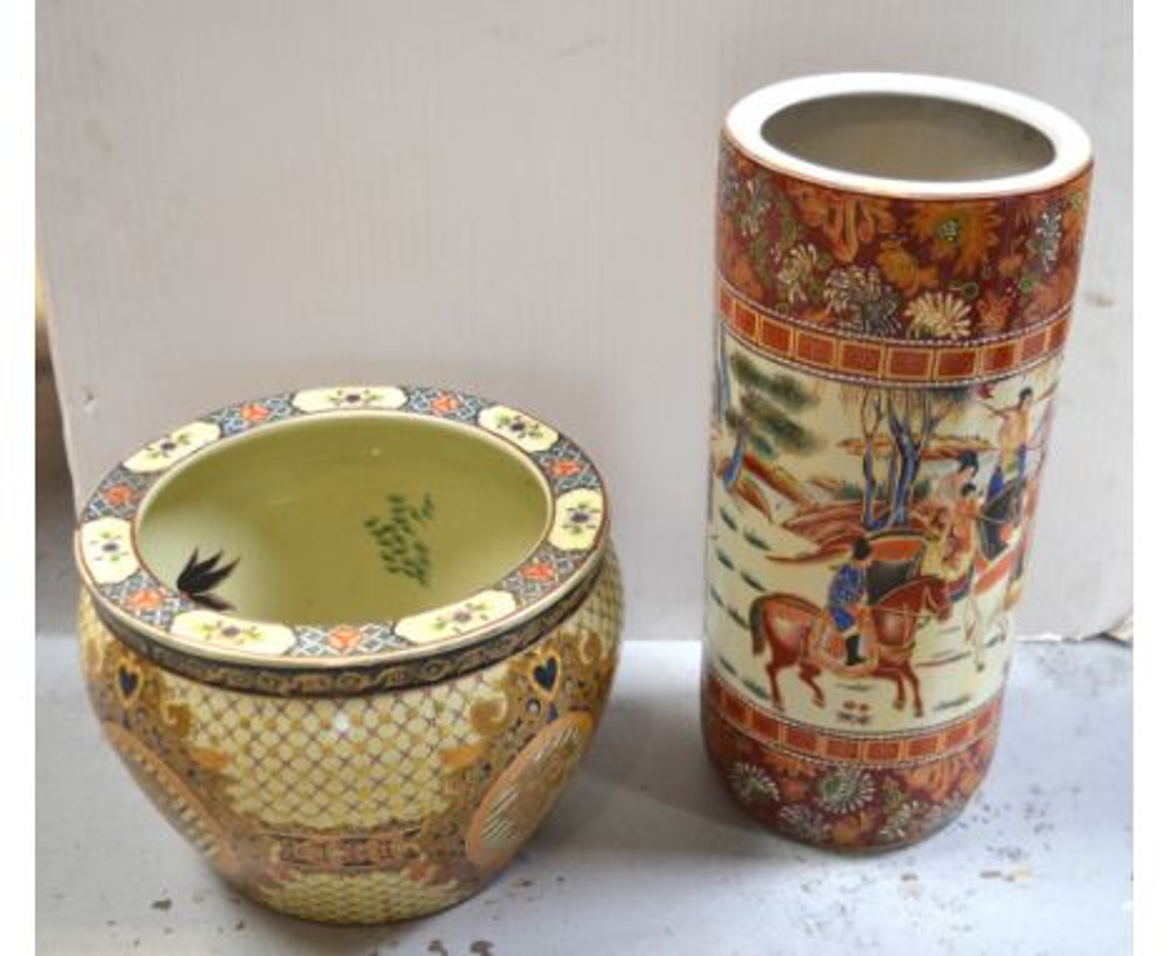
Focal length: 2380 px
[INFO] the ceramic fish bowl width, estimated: 0.31 m.
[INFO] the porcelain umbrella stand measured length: 0.45 m.
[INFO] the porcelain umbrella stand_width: 0.19 m.
